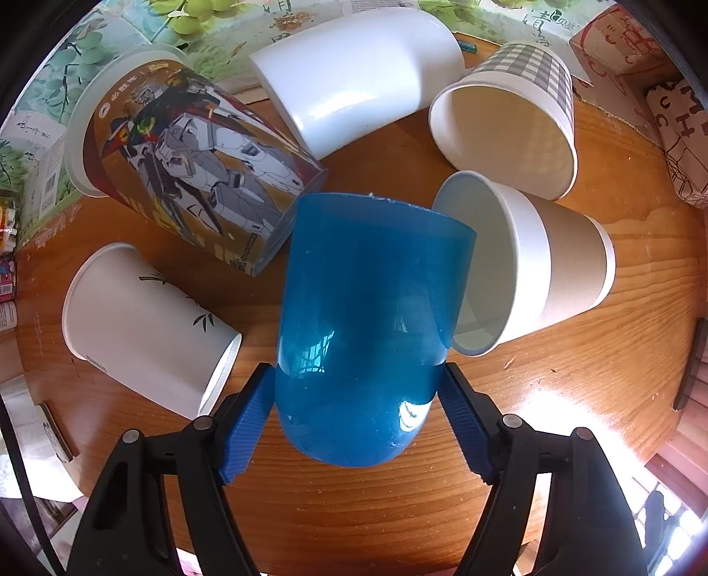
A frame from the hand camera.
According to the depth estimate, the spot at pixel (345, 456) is 9.3 cm from the camera.
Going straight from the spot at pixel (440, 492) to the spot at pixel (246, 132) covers 24.2 cm.
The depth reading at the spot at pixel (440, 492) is 15.8 cm.
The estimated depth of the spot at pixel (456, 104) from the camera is 9.6 cm.
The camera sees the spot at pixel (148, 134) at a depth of 6.3 cm.
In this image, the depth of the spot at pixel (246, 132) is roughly 7.7 cm.
